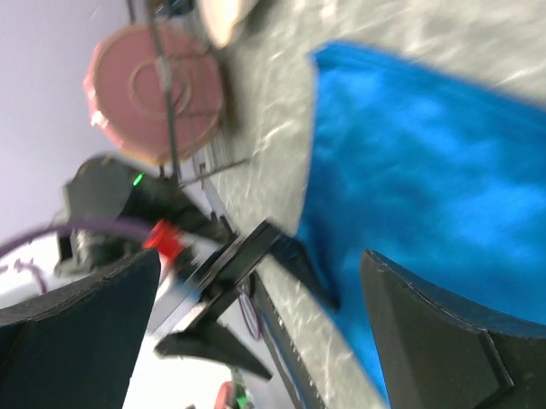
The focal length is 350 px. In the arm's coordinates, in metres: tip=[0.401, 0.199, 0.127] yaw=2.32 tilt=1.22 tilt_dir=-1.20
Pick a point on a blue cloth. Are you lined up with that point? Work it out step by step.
Blue cloth: at (430, 171)
Where the gripper would land, going straight down: (462, 209)
Offset right in the picture ~ -0.026 m
Offset up in the picture ~ 0.012 m
Picture right, in the arm's axes = (cos(yaw), sin(yaw)) = (cos(2.32), sin(2.32)) = (-0.681, 0.732)
Picture up, in the arm's axes = (-sin(yaw), cos(yaw)) = (-0.732, -0.681)
Move = offset right * picture right + offset up * picture up = -0.026 * (-0.681, 0.732) + 0.012 * (-0.732, -0.681) = (0.009, -0.027) m
New position = tip + move = (0.401, 0.199) + (0.009, -0.027) = (0.410, 0.172) m
Distance to move = sqrt(0.009**2 + (-0.027)**2) = 0.028 m
Lined up (within 0.02 m)? 0.028 >= 0.02, so no
